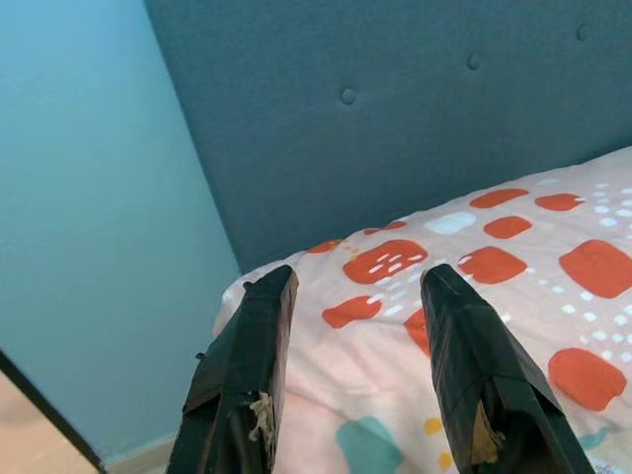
The spot at pixel 476,228 is how far from the camera? 45.5 cm
how far apart the spot at pixel 303,142 and the spot at pixel 44,115 34.6 cm
Does the spot at pixel 413,98 fall at a range of less than 34 cm from the camera? No
Which has more distance from the camera: the spot at pixel 579,332 or the spot at pixel 282,126? The spot at pixel 282,126
Depth reading at the spot at pixel 303,142? 58.3 cm
Estimate the camera's range to the spot at pixel 386,78. 58.2 cm
i need the depth for the spot at pixel 44,115 53.4 cm
